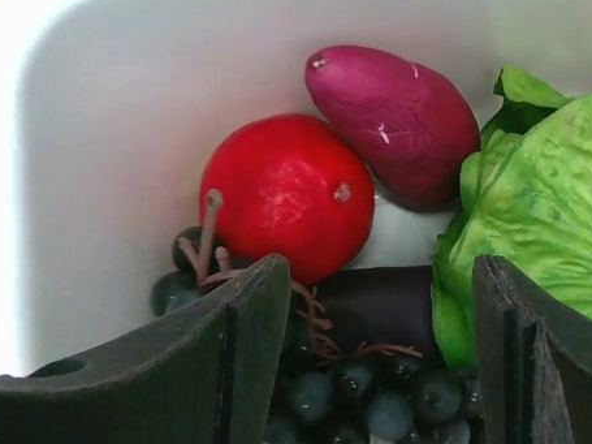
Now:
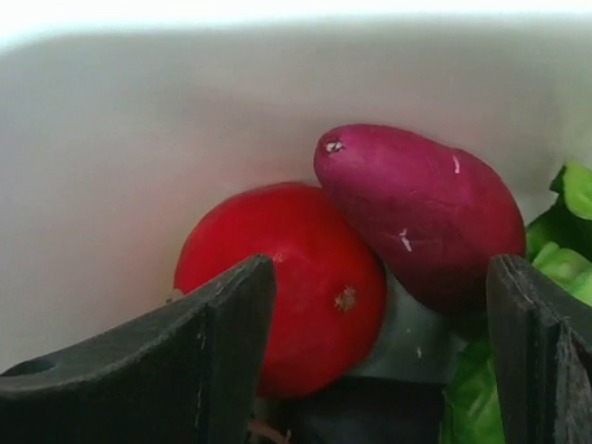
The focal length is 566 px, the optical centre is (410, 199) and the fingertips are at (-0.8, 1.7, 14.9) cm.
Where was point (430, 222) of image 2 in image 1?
[401, 117]
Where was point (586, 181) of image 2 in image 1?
[519, 77]
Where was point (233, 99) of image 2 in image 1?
[241, 34]
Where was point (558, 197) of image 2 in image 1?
[502, 98]
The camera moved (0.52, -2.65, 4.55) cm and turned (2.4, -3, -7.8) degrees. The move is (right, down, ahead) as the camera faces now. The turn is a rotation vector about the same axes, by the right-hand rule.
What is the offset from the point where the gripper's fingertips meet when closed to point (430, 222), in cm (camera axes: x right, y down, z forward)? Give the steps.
Match in image 1: (401, 117)
Lens distortion: small
Corrected for the turn = (401, 117) rotated by (-2.4, 3, 7.8) degrees = (440, 142)
Parallax in y = 142 - 222 = -80 px
Pixels from centre = 142 - 199 = -57 px
Depth = (focal length * move down - pixels from centre * move ahead) / parallax = (566 * (-2.65) - (-57) * 4.55) / (-80) = (-1499.9 - (-259.35)) / (-80) = -1240.55 / (-80) = 15.5 cm
Right of the camera = (x - centre x) * depth / focal length = (430 - 410) * 15.5 / 566 = 0.5 cm
Down from the camera = (y - centre y) * depth / focal length = (222 - 199) * 15.5 / 566 = 0.6 cm
From the fingertips = (right, down, depth) - fingertips = (0.5, 0.6, 15.5) - (-0.8, 1.7, 14.9) = (1.3, -1.1, 0.6) cm
Between the fingers? maybe
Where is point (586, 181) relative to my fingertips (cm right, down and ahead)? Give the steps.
Match in image 1: (519, 77)
Lens distortion: small
Corrected for the turn = (519, 77) rotated by (-2.4, 3, 7.8) degrees = (563, 118)
Parallax in y = 118 - 181 = -63 px
Pixels from centre = 118 - 199 = -81 px
Depth = (focal length * move down - pixels from centre * move ahead) / parallax = (566 * (-2.65) - (-81) * 4.55) / (-63) = (-1499.9 - (-368.55)) / (-63) = -1131.35 / (-63) = 18.0 cm
Right of the camera = (x - centre x) * depth / focal length = (586 - 410) * 18.0 / 566 = 5.6 cm
Down from the camera = (y - centre y) * depth / focal length = (181 - 199) * 18.0 / 566 = -0.6 cm
From the fingertips = (right, down, depth) - fingertips = (5.6, -0.6, 18.0) - (-0.8, 1.7, 14.9) = (6.4, -2.3, 3.1) cm
Between the fingers? no
